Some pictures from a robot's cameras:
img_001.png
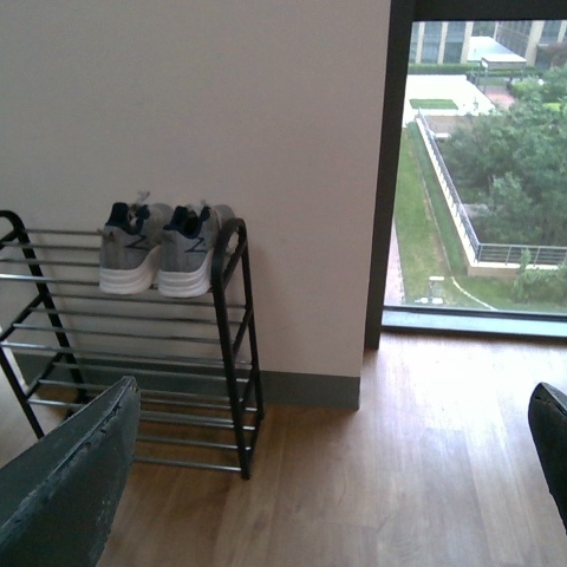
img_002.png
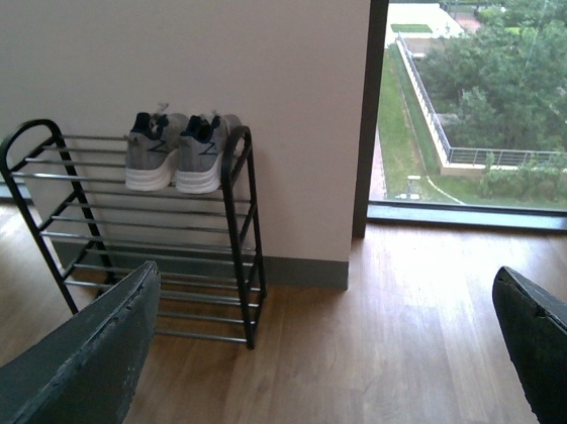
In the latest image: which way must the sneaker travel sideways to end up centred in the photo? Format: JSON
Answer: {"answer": "right"}
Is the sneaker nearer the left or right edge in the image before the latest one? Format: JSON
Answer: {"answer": "left"}
